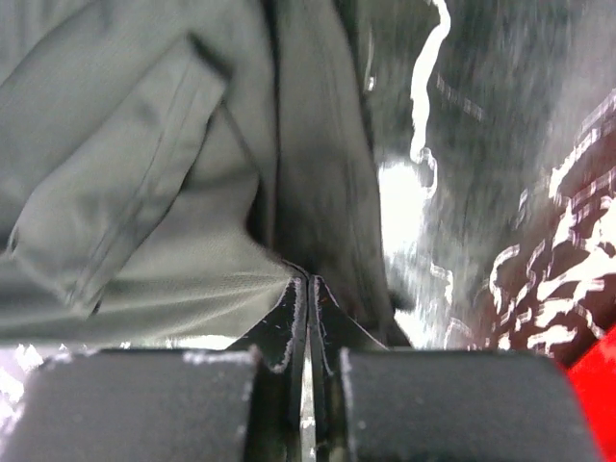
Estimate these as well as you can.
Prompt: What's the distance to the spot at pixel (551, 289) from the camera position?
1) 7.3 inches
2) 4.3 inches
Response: 1

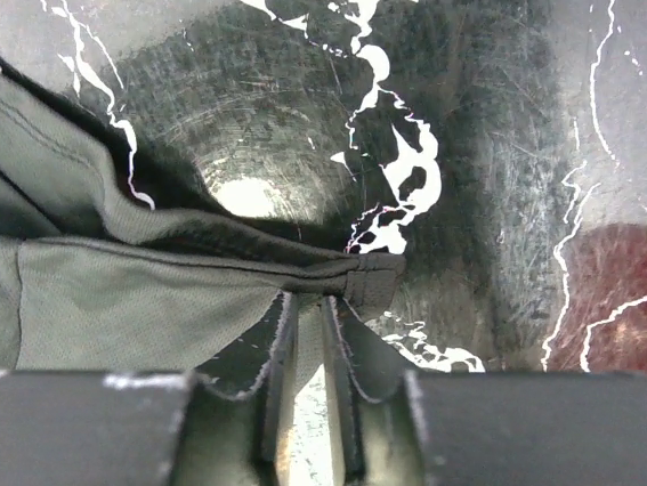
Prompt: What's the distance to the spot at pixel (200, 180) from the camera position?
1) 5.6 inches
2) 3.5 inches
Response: 1

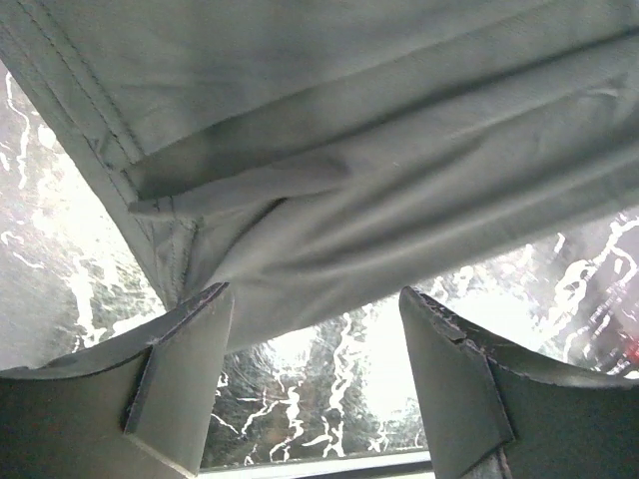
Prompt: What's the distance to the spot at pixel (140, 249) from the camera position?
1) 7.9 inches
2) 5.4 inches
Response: 1

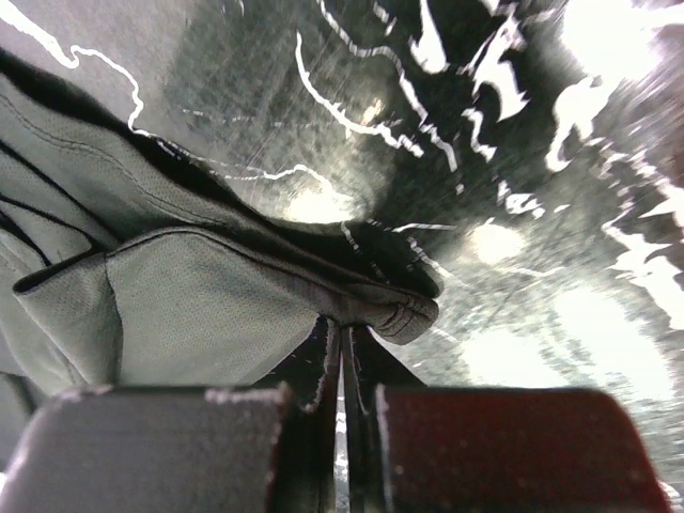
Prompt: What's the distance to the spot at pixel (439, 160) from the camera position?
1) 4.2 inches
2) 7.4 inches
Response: 1

